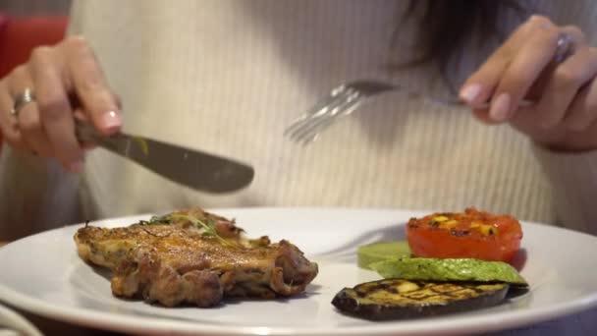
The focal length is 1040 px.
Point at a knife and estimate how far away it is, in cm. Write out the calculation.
Position in the image: (174, 161)
Edge pixels: (76, 130), (248, 183)
Size in pixels = sqrt((248 - 76)^2 + (183 - 130)^2) = 180 px
Real size ≈ 11.8 cm
Depth = focal length * real size / size in pixels = 1040 * 11.8 / 180 = 68.2 cm
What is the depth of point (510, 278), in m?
0.541
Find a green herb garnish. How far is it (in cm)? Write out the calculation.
Position in the image: (204, 226)
Edge pixels: (173, 213), (235, 245)
Size in pixels = sqrt((235 - 173)^2 + (245 - 213)^2) = 70 px
Real size ≈ 4.1 cm
Depth = focal length * real size / size in pixels = 1040 * 4.1 / 70 = 60.9 cm
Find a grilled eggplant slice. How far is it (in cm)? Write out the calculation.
Position in the image: (416, 299)
Edge pixels: (332, 303), (507, 291)
Size in pixels = sqrt((507 - 332)^2 + (303 - 291)^2) = 175 px
Real size ≈ 8.6 cm
Depth = focal length * real size / size in pixels = 1040 * 8.6 / 175 = 51.1 cm
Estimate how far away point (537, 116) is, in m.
0.738
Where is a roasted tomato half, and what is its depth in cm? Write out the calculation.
Position in the image: (465, 236)
Edge pixels: (407, 235), (521, 237)
Size in pixels = sqrt((521 - 407)^2 + (237 - 235)^2) = 114 px
Real size ≈ 6.8 cm
Depth = focal length * real size / size in pixels = 1040 * 6.8 / 114 = 62.0 cm
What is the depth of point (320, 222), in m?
0.717
